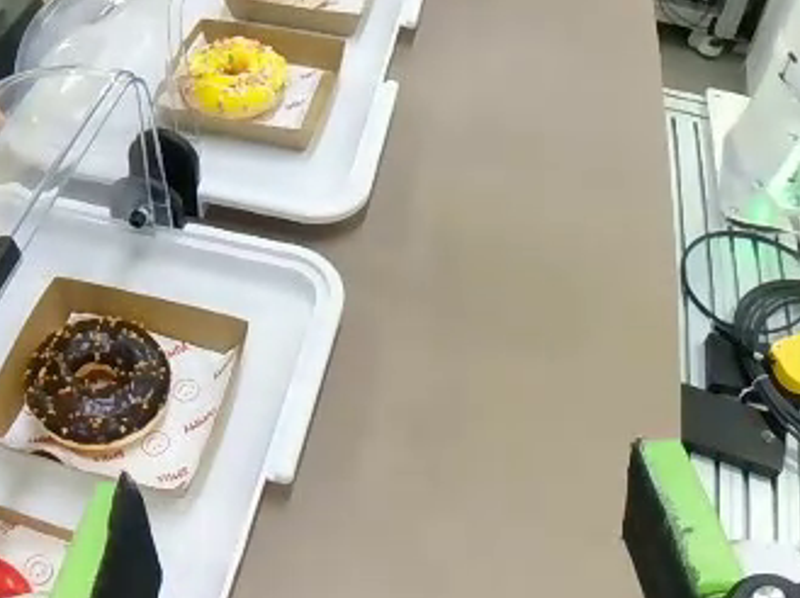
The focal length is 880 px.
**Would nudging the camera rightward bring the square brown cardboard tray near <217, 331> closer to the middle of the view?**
No.

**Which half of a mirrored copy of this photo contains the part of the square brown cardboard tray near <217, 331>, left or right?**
Right.

